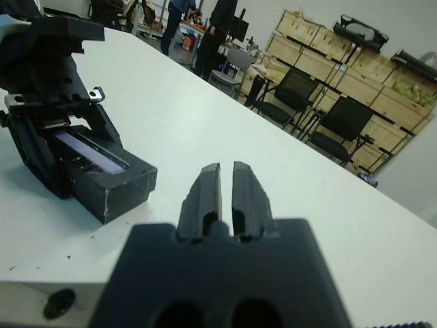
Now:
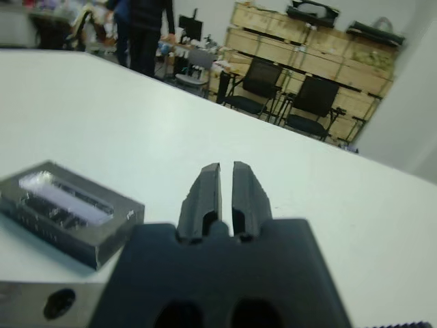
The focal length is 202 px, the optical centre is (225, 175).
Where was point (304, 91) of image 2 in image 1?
[335, 111]
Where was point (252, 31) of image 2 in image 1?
[295, 41]
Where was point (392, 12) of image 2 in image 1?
out of view
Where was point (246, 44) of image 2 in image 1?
[287, 52]
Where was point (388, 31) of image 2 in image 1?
[434, 67]
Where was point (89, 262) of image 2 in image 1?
[97, 209]
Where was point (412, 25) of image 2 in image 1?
out of view
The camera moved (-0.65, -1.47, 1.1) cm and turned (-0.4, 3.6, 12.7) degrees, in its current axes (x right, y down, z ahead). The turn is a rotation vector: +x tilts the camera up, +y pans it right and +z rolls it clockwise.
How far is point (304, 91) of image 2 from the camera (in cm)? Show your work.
In image 1: (335, 111)
Lens distortion: small
With the camera's turn undone = (335, 111) rotated by (0.4, -3.6, -12.7) degrees = (303, 91)
Disparity in x = 303 - 304 = -1 px, too small to triangulate
Depth ~ 252.4 cm
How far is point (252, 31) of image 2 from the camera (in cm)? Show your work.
In image 1: (295, 41)
Lens distortion: small
With the camera's turn undone = (295, 41) rotated by (0.4, -3.6, -12.7) degrees = (251, 30)
Disparity in x = 251 - 252 = -1 px, too small to triangulate
Depth ~ 296.5 cm
